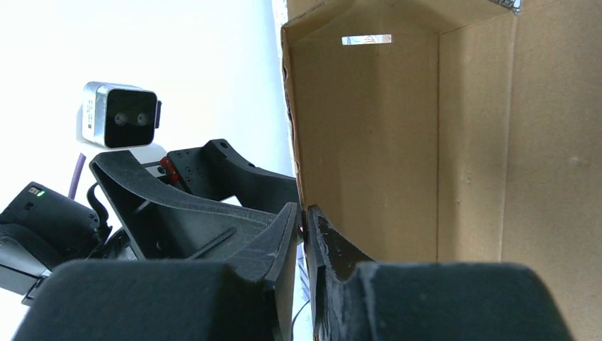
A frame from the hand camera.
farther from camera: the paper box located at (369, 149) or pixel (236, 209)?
paper box located at (369, 149)

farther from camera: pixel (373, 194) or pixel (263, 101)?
pixel (263, 101)

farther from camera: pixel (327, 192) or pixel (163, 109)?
pixel (163, 109)

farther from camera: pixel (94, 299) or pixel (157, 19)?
pixel (157, 19)

